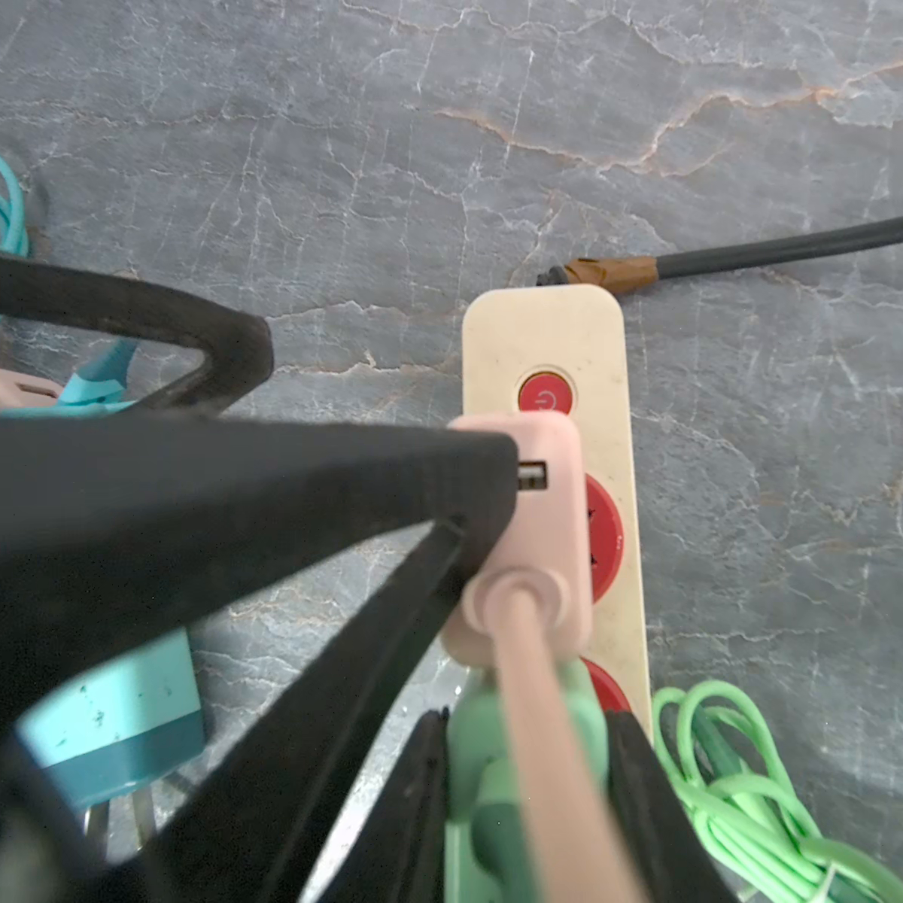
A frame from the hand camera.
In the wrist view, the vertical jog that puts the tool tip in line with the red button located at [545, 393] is 0.039 m up.
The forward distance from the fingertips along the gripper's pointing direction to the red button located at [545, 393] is 0.067 m.
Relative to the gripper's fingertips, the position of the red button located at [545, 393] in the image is higher.
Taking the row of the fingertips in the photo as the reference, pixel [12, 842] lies below it.
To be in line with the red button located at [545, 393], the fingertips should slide 0.004 m to the right.
